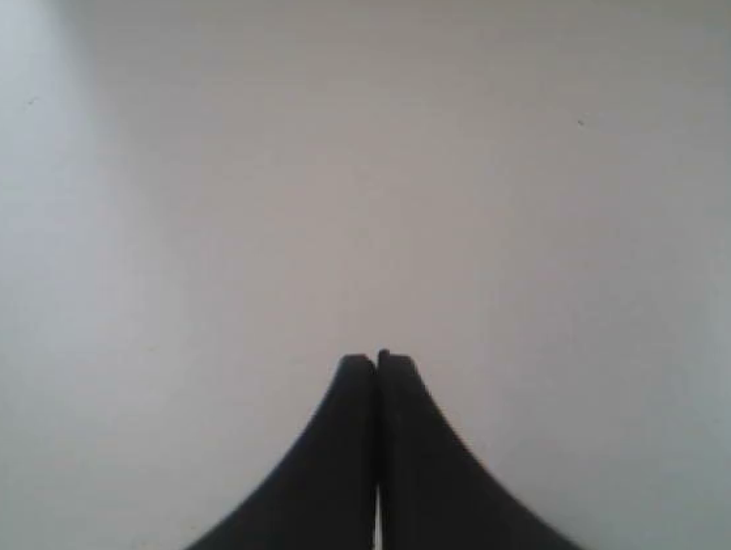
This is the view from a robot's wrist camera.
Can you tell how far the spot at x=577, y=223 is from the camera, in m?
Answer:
0.333 m
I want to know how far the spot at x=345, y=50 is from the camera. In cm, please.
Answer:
47.6 cm
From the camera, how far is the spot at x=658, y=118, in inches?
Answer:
15.5 in
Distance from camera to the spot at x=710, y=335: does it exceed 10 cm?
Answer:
Yes
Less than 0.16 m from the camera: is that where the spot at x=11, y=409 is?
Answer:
No
